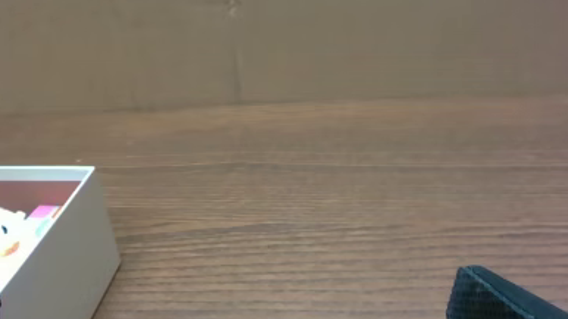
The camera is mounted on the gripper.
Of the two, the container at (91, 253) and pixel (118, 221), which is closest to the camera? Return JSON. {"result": "container at (91, 253)"}
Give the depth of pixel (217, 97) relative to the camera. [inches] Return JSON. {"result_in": 25.0}
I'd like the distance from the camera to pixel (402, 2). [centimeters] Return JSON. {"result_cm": 55.9}
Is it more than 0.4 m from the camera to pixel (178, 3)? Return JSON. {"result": true}
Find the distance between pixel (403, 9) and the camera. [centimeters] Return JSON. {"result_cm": 56.3}
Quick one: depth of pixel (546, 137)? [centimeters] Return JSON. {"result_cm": 51.5}
